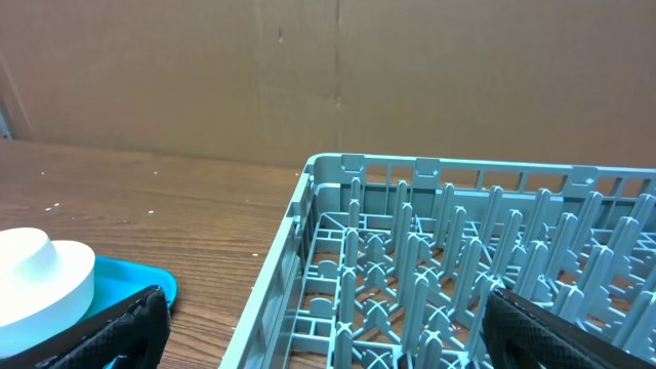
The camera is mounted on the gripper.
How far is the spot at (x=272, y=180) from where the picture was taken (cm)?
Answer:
Around 60.3 cm
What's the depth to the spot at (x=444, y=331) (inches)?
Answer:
Around 11.0 in
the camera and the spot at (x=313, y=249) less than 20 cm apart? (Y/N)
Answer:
N
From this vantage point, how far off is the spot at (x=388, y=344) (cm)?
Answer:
Around 27.0 cm
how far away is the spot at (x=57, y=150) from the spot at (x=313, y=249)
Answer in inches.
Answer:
Around 28.5 in
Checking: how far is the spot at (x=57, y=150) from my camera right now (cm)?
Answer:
Around 76.1 cm
